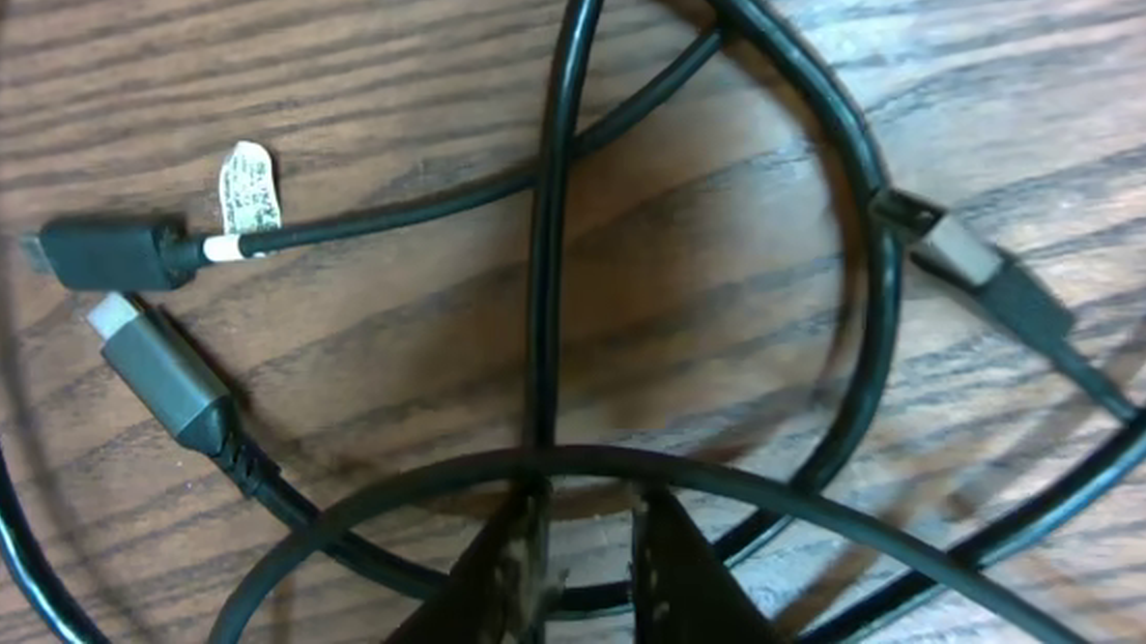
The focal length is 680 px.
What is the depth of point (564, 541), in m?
0.116
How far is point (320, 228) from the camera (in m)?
0.110
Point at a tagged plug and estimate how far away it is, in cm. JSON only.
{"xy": [121, 253], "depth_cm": 10.9}
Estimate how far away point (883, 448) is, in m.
0.108
